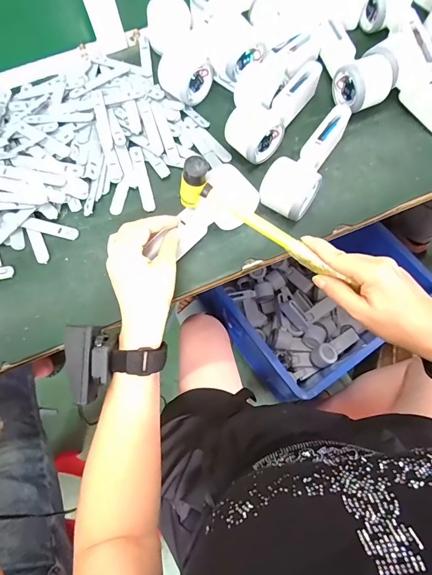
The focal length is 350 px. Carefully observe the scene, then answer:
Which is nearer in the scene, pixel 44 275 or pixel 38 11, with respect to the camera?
pixel 44 275

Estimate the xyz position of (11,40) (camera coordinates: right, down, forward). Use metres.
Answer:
(-0.375, -0.455, 0.645)

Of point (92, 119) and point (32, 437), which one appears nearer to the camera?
point (92, 119)

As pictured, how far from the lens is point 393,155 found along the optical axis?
458 mm

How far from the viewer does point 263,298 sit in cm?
108.4

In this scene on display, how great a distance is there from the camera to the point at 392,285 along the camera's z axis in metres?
0.306

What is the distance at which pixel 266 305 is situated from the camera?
1.083 m

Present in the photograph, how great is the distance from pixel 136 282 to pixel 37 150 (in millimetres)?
257

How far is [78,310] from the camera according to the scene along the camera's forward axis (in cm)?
40.6

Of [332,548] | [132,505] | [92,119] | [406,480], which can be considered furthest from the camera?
[92,119]

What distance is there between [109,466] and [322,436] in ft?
0.975

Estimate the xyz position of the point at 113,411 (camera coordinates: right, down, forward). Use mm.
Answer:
(-95, 115, 325)

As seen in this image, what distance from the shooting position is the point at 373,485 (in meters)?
0.234

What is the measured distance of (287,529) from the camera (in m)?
0.206

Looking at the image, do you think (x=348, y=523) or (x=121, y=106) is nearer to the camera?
(x=348, y=523)

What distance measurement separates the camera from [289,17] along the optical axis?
0.519 metres

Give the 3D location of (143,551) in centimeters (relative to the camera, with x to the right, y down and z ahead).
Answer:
(-6.1, 22.4, 29.8)

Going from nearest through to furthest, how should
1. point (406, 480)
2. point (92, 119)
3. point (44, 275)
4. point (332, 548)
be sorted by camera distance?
point (332, 548)
point (406, 480)
point (44, 275)
point (92, 119)

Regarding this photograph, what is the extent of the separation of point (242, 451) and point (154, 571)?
0.187 m

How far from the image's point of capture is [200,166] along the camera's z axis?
0.326 metres

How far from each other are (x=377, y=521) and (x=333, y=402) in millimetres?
708

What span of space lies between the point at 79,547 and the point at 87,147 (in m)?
0.441

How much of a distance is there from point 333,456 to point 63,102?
554 mm
